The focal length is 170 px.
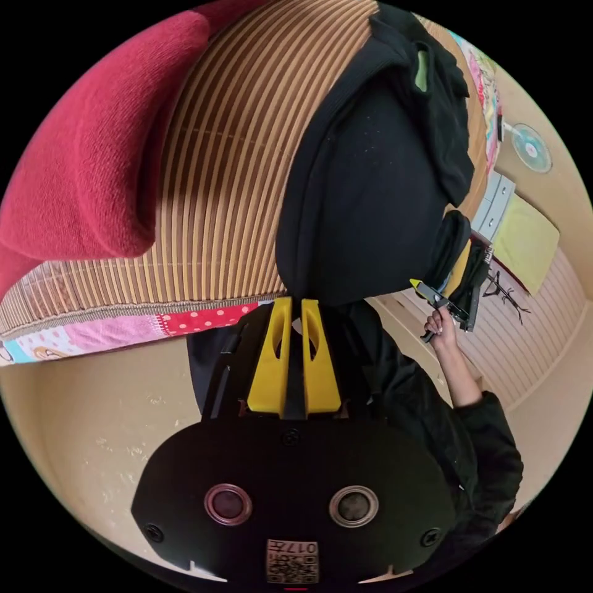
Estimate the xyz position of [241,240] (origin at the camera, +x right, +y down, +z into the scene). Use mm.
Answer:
(-46, -48, 128)

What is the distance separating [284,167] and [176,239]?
9.3cm

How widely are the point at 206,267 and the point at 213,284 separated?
18 millimetres

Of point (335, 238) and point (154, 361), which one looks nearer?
point (335, 238)

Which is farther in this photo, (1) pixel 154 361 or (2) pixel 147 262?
(1) pixel 154 361

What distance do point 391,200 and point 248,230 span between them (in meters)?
0.165

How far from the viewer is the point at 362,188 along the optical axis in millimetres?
138

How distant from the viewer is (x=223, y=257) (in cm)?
12.7

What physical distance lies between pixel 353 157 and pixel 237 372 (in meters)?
0.175

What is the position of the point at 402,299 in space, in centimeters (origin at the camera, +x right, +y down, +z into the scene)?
(155.2, -3.8, 238.2)

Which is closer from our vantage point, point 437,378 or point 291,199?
point 291,199

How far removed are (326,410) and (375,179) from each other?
0.634 feet

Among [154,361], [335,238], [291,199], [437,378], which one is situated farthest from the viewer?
[437,378]

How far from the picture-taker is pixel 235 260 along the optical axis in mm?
135

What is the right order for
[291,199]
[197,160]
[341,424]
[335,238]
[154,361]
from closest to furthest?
[341,424], [197,160], [291,199], [335,238], [154,361]

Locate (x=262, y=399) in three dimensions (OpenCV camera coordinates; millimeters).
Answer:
(-15, 39, 62)

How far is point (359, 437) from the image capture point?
45mm

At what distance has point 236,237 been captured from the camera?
12.2 centimetres

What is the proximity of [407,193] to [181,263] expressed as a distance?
262 mm

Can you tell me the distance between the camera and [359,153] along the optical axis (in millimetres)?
112

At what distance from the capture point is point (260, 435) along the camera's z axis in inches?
1.81

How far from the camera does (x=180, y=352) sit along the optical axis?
0.783 meters

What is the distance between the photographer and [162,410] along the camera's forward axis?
0.516 m
